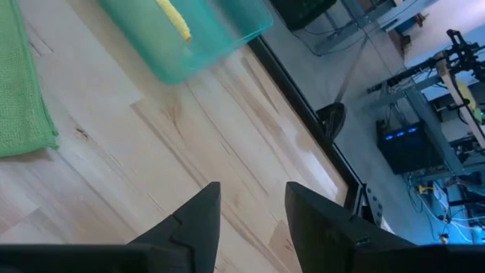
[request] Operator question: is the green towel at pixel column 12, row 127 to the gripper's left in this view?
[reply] yes
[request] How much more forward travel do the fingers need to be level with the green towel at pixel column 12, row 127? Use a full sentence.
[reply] To be level with the green towel at pixel column 12, row 127, the gripper must still advance 8.4 cm.
